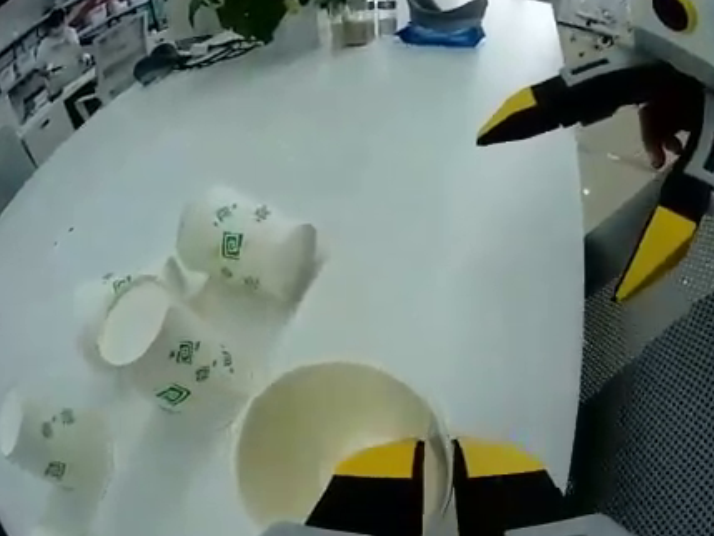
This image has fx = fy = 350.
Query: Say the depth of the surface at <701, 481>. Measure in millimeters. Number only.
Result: 93
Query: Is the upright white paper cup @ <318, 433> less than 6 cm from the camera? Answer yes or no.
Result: no
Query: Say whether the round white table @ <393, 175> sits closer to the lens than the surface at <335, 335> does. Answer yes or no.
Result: no
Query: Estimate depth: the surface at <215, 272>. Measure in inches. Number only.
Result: 9.1
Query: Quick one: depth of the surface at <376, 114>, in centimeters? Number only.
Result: 41.0
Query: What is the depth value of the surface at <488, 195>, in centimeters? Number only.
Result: 29.1
